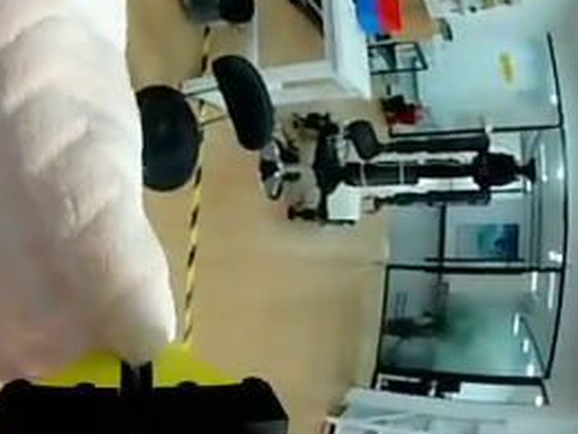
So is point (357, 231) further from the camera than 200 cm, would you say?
Yes.
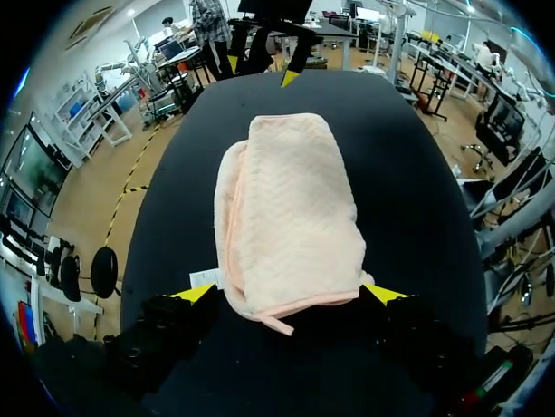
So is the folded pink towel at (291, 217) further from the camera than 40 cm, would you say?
No.
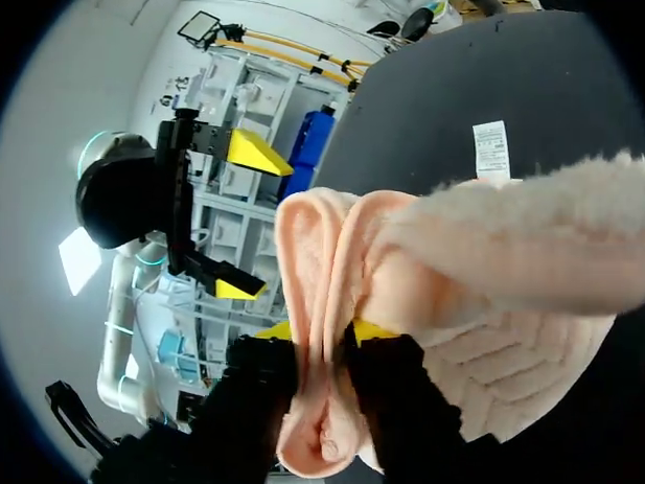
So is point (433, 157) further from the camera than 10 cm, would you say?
Yes.
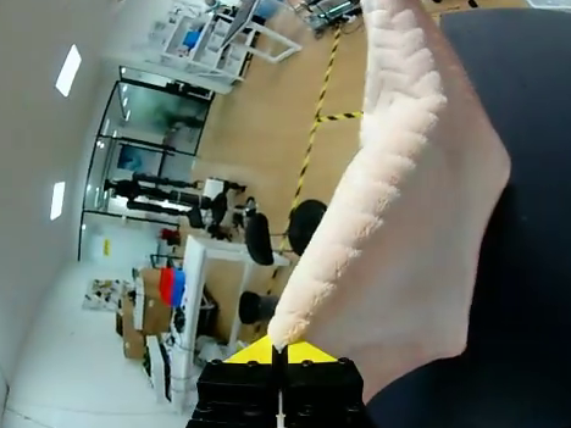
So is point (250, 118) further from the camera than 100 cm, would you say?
Yes.
